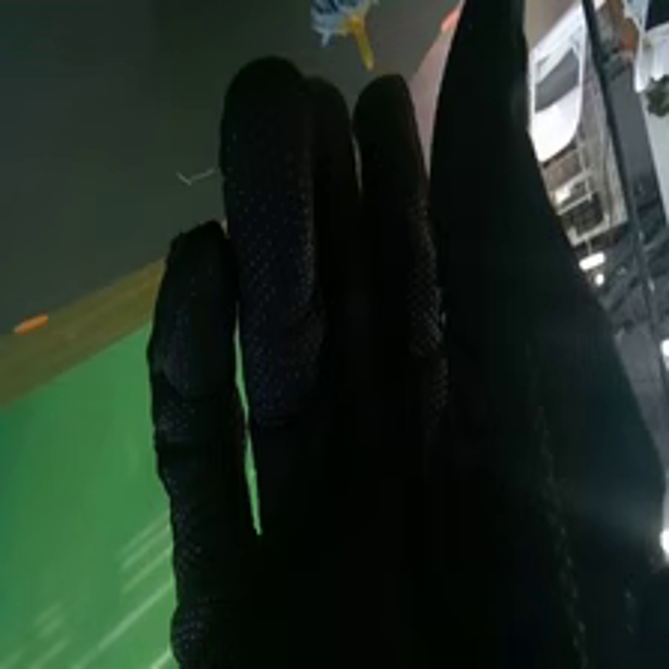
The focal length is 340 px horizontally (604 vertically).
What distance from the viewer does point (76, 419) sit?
364mm

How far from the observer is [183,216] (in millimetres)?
249

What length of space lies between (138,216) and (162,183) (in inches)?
1.02

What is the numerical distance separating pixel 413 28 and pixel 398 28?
0.043 ft

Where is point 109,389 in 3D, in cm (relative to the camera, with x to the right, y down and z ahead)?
(-25.9, 3.7, 37.9)

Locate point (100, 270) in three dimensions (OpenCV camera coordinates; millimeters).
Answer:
(-171, -25, 240)

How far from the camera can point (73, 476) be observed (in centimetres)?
36.2

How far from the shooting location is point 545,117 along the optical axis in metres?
2.173

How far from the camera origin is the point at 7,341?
0.786 ft

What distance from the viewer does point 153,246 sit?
0.258 metres

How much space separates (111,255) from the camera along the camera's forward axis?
0.235m

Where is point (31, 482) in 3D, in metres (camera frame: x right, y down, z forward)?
(-0.317, 0.087, 0.346)

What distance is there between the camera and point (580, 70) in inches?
81.86

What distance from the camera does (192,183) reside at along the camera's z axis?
0.741ft
